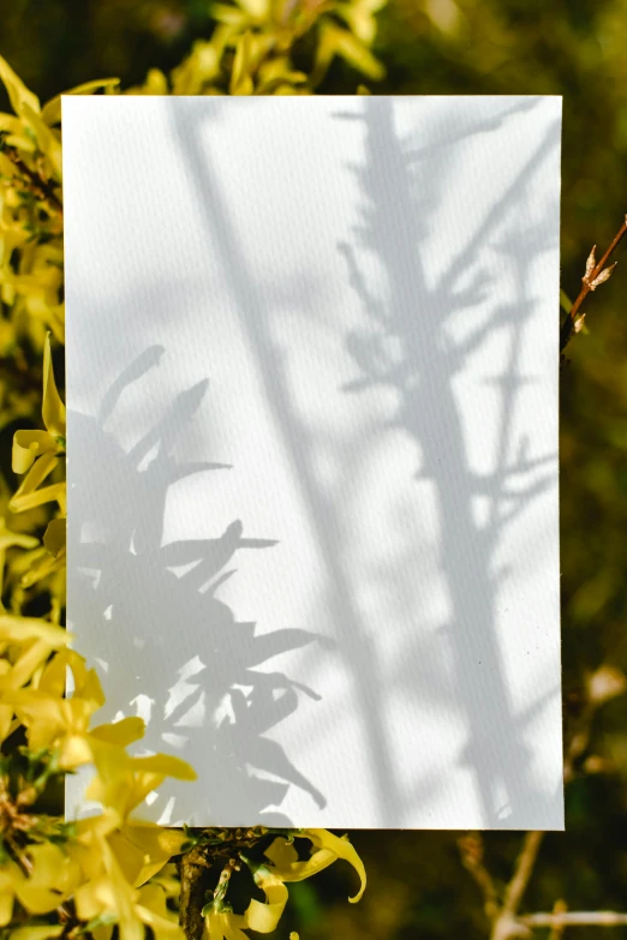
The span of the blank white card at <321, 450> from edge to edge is 12cm.
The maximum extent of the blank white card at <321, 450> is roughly 18cm.
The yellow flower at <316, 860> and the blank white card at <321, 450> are 10cm apart.
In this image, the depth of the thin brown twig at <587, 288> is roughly 28cm.
